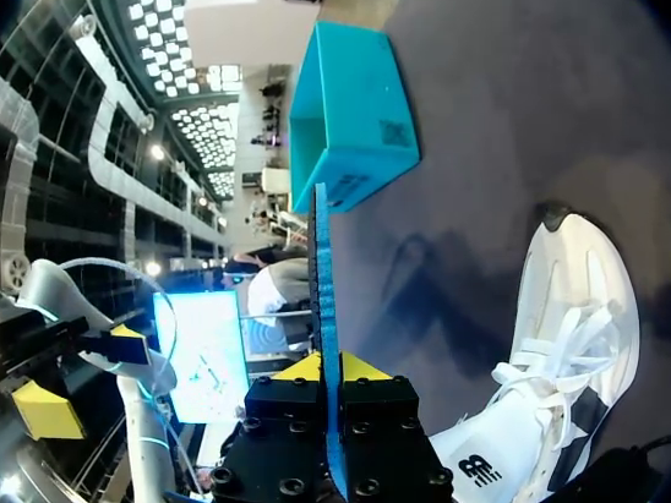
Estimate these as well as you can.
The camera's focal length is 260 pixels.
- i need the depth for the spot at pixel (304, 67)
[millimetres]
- Around 460 mm.
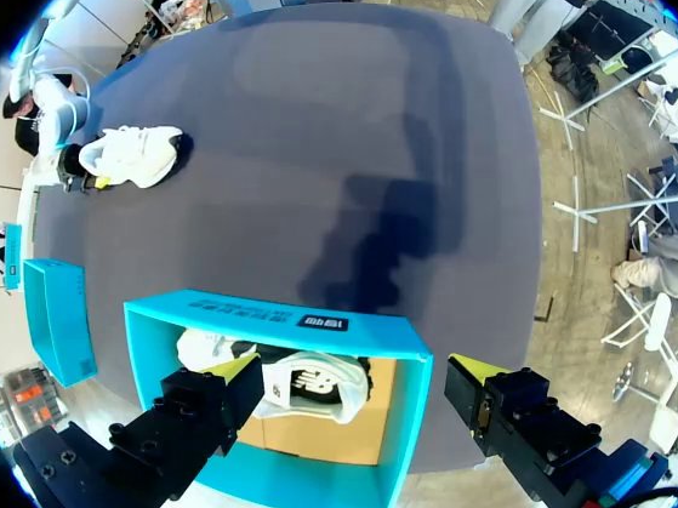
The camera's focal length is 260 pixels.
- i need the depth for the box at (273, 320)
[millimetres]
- Around 280 mm.
